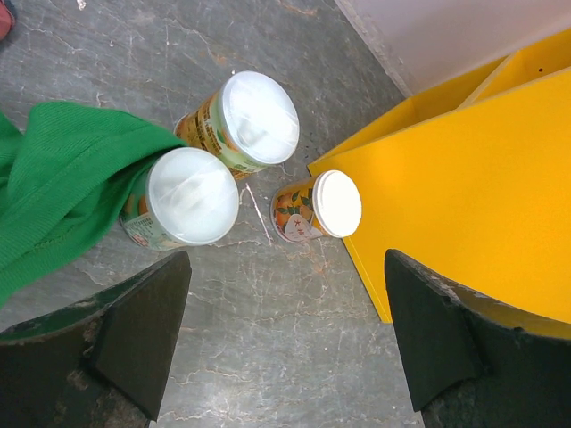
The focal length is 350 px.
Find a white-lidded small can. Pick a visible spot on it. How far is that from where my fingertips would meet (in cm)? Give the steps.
Where the fingertips would meet: at (285, 258), depth ≈ 14.9 cm
White-lidded small can: at (246, 124), depth ≈ 25.8 cm
Forward = object depth - fingertip depth = 25.8 - 14.9 = 10.9 cm
Right of the fingertips ≈ -3.0 cm
Down from the fingertips ≈ -8.5 cm
Distance = √(forward² + right² + down²) = √(10.9² + (-3.0)² + (-8.5)²) = 14.1 cm
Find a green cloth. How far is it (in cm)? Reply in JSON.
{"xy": [70, 171], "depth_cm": 21.0}
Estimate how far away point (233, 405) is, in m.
0.303
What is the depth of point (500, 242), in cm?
32.6
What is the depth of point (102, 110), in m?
0.240
